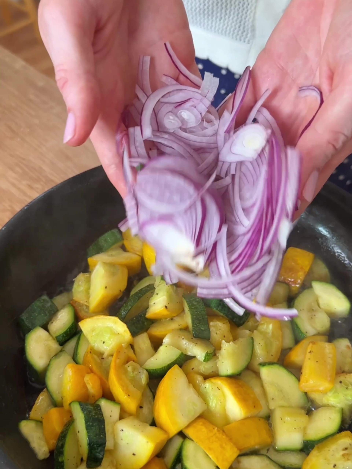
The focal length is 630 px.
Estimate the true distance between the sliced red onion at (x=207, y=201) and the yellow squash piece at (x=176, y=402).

~11.8 centimeters

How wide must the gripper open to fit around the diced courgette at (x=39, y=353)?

~2.1 centimeters

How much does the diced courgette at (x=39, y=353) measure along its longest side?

~3.6 centimeters

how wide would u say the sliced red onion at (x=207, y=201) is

~10.8 centimeters

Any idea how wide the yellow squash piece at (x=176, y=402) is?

~3.0 centimeters

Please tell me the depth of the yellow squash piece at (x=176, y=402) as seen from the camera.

~36.5 centimeters

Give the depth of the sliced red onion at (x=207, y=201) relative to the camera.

~35.4 centimeters

